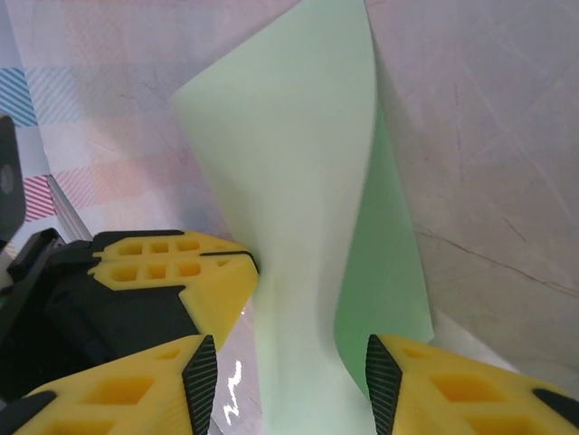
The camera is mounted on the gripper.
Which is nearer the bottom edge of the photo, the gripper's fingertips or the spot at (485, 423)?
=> The spot at (485, 423) is closer to the bottom edge than the gripper's fingertips.
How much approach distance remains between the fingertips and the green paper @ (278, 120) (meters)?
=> About 0.06 meters along the axis.
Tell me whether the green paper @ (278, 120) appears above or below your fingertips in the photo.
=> In the photo, the green paper @ (278, 120) is above the fingertips.
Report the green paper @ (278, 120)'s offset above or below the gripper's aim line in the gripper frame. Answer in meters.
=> Move 0.05 meters up.
